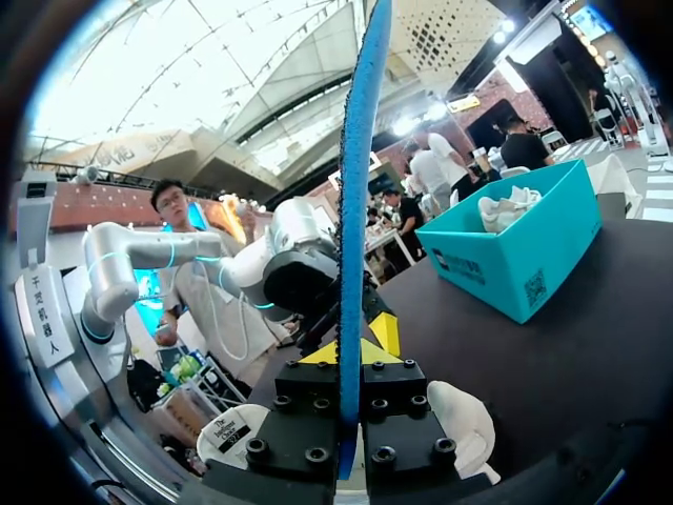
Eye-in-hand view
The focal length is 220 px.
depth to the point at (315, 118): 560.2 cm
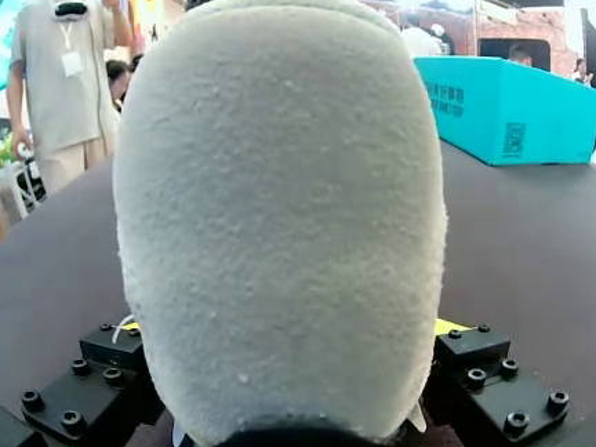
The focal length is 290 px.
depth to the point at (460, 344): 6.9 cm
